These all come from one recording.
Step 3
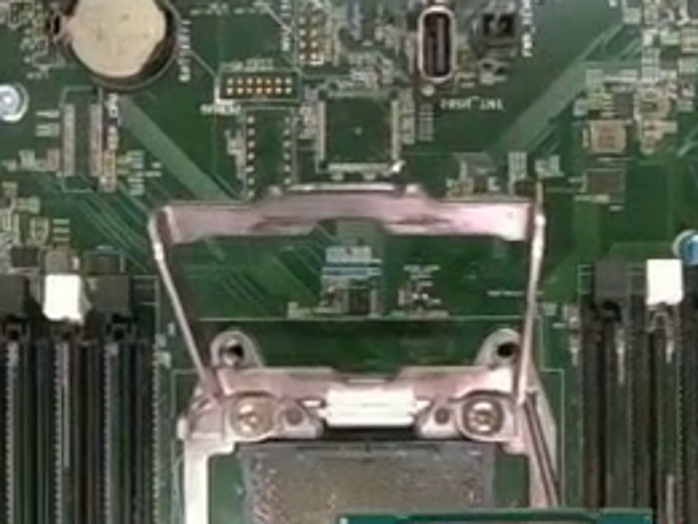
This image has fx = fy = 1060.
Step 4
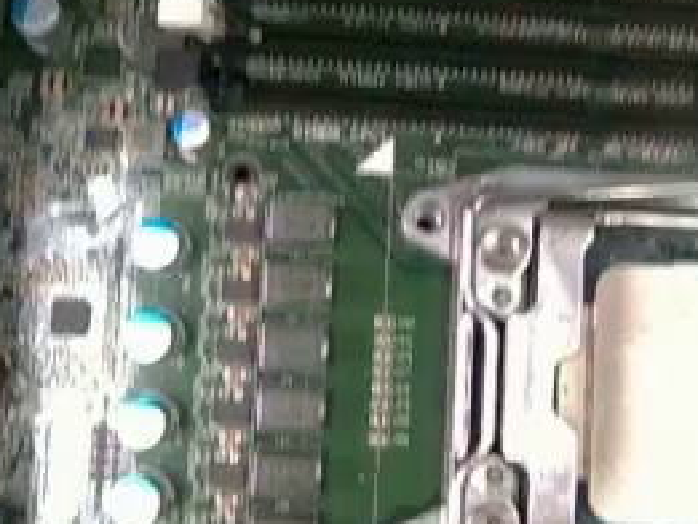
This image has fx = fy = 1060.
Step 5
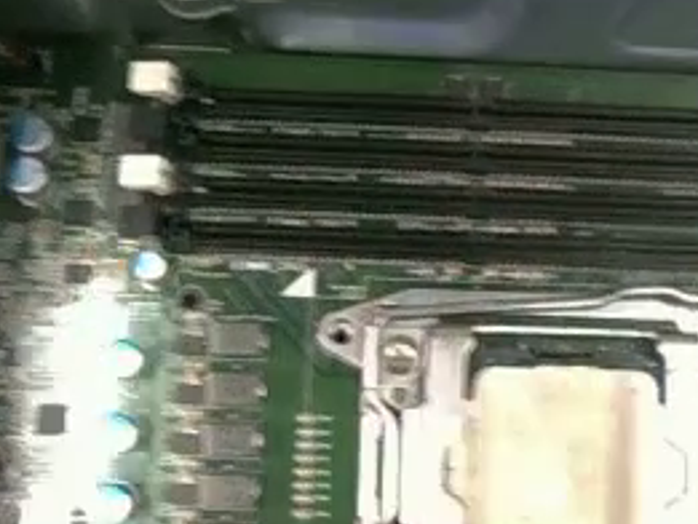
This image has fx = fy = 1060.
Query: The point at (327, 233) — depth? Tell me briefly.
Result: Estimated at 232 mm.
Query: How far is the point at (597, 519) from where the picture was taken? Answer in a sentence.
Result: It's roughly 216 mm from the lens.
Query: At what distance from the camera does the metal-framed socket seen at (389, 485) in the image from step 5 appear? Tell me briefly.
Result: 221 mm.
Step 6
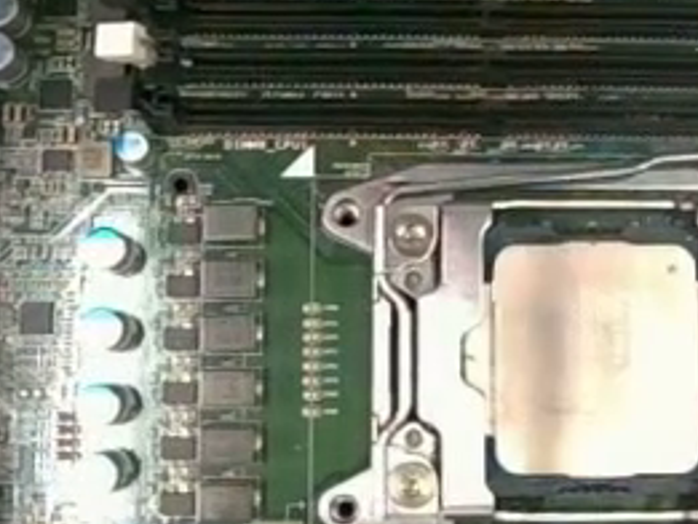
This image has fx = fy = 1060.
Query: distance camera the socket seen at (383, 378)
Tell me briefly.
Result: 202 mm from the camera.
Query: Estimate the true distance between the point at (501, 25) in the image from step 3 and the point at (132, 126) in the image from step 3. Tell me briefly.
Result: About 80 mm, straight-line.
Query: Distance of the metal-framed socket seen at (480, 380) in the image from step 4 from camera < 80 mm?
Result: Nope
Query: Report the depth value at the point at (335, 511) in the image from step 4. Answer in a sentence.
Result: The point at (335, 511) in the image from step 4 sits about 181 mm away.
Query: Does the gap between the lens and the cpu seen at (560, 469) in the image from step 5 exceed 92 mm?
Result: Yep
